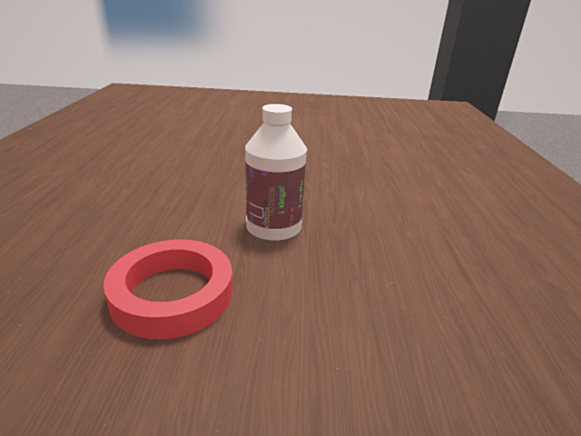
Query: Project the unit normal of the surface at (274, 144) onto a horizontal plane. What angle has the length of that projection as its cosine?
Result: 36°
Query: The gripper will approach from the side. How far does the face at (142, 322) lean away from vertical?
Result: 0°
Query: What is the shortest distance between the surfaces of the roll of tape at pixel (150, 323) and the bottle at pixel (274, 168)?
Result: 7.0 cm
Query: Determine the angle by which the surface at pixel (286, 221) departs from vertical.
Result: 0°
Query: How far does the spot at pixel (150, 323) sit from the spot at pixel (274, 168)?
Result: 19.1 cm
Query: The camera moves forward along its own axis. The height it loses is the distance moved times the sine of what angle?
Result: 30°
